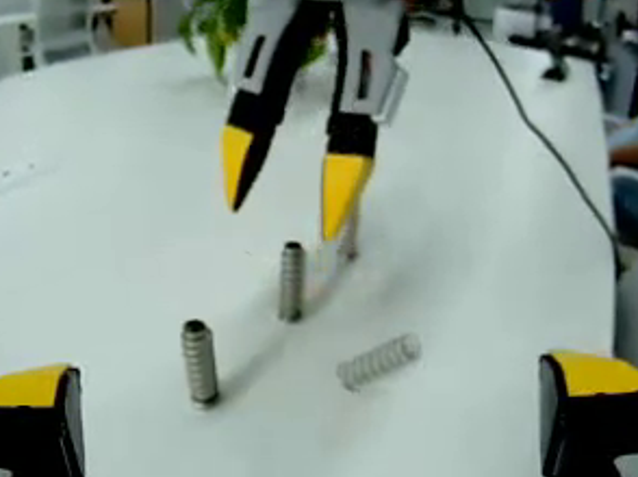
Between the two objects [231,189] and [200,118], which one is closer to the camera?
[231,189]

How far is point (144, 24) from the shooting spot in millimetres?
3771

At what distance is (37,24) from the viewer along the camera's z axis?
235.9cm

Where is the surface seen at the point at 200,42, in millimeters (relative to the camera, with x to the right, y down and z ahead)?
(-335, -545, 1180)

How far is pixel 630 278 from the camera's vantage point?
0.333m

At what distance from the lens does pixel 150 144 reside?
0.551 metres

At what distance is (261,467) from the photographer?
21.1cm

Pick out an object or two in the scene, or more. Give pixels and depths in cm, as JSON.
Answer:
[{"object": "pins", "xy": [200, 365], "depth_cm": 22.3}]

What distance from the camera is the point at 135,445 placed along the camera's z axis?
0.211 meters

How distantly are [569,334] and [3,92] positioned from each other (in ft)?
3.308

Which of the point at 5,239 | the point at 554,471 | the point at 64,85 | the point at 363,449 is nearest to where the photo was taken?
the point at 554,471

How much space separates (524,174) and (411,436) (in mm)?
402

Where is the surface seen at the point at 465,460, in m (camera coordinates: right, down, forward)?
(0.076, 0.120, 0.216)

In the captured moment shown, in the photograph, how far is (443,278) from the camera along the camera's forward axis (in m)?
0.351

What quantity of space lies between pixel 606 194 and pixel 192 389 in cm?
51.0

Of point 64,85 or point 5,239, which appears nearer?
point 5,239

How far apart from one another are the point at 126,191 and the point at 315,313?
0.249 metres

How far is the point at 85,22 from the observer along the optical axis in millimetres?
2585
